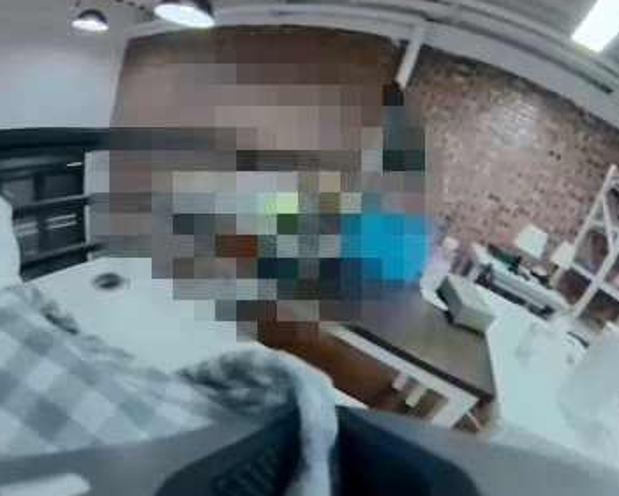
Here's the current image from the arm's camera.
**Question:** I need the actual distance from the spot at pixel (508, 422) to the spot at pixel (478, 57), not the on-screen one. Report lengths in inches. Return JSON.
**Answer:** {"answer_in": 114.4}

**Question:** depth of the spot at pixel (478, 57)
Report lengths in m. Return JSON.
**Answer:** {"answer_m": 1.955}

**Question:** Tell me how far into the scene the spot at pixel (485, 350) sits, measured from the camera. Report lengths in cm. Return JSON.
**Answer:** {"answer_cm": 59.0}

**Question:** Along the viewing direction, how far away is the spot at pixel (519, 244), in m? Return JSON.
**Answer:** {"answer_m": 1.522}

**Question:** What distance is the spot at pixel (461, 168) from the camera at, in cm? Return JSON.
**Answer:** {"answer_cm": 225.6}

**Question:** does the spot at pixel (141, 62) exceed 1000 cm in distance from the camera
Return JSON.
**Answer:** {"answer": false}

